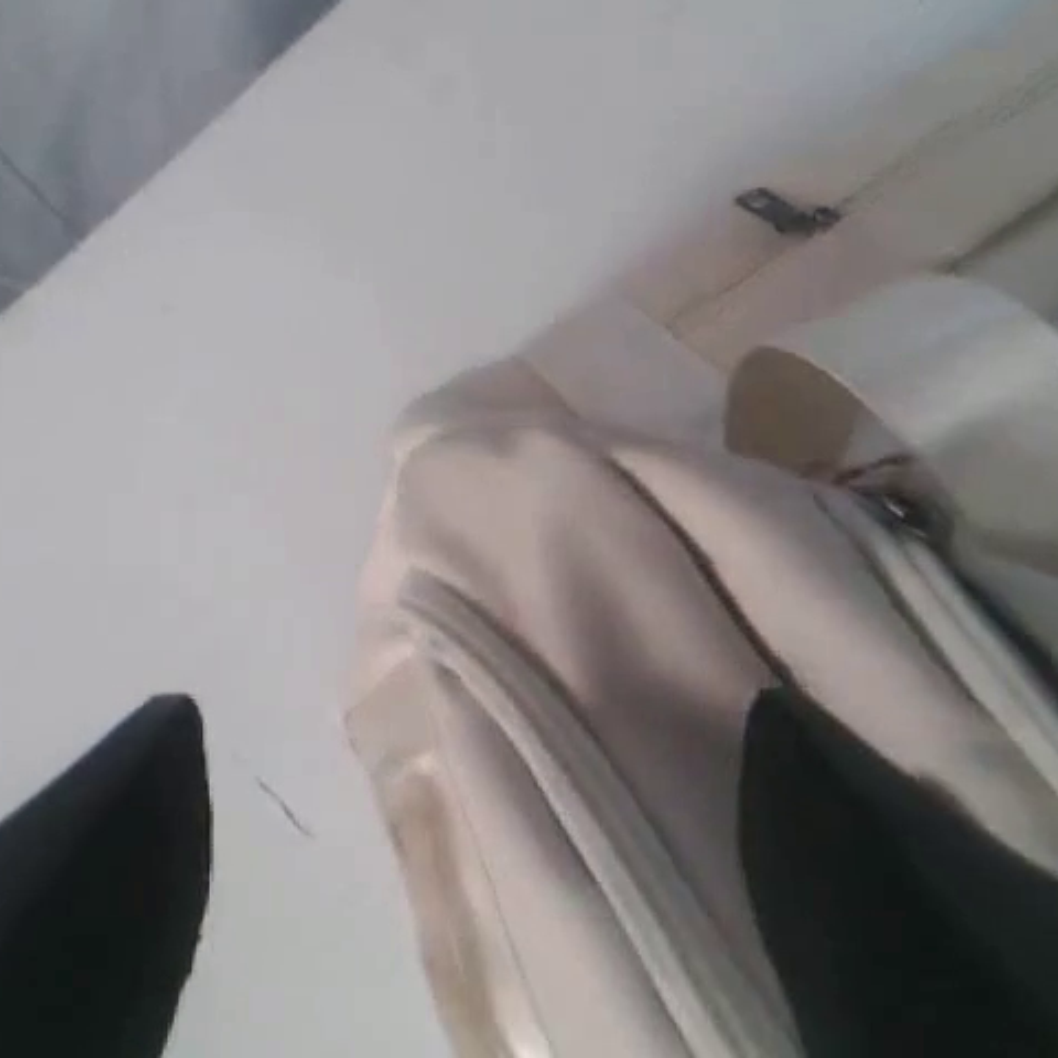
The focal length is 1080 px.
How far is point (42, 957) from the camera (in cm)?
7.5
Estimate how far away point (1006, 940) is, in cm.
7.2
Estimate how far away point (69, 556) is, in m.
0.445
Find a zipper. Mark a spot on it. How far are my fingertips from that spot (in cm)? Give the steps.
Where the fingertips would meet: pixel (473, 769), depth ≈ 12.0 cm
Zipper: pixel (708, 1019), depth ≈ 16.6 cm
Forward = object depth − fingertip depth = 16.6 − 12.0 = 4.6 cm
Right of the fingertips ≈ 3.6 cm
Down from the fingertips ≈ 5.0 cm
Distance = √(forward² + right² + down²) = √(4.6² + 3.6² + 5.0²) = 7.7 cm
